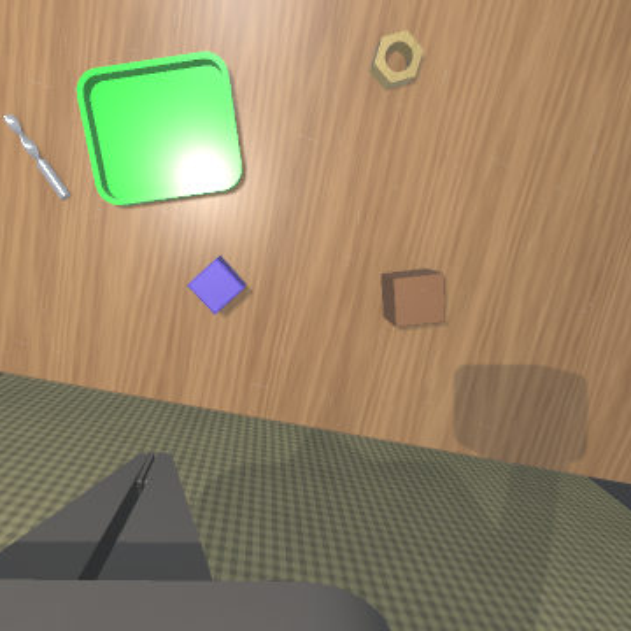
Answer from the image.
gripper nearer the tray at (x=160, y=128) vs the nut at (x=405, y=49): the tray
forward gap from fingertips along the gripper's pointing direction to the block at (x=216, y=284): 8.4 inches
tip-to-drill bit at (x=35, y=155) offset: 5.9 inches left, 4.9 inches up and 9.4 inches forward
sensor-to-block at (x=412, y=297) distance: 13.2 inches
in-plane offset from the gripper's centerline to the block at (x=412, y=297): 5.7 inches right and 0.6 inches up
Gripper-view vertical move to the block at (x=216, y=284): up
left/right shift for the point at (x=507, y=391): 9.8 inches right
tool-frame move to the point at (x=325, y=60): 3.1 inches right, 7.6 inches up and 10.0 inches forward
